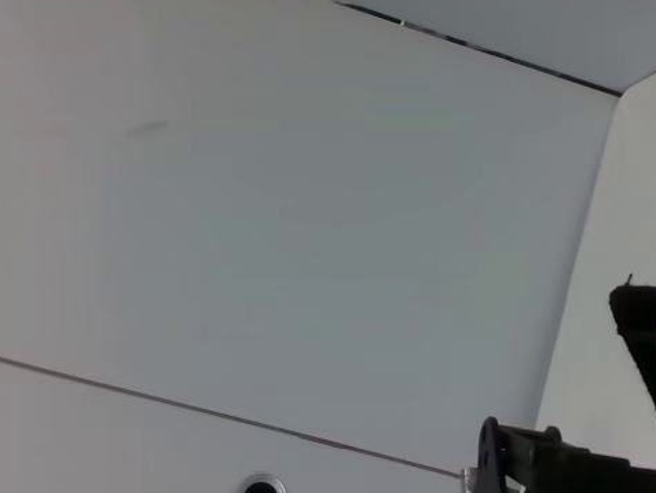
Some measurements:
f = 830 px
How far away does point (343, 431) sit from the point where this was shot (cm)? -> ~78.7cm
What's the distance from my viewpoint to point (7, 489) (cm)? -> ~74.1cm
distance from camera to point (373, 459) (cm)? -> ~79.0cm
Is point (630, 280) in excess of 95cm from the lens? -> no
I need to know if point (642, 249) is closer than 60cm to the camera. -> no
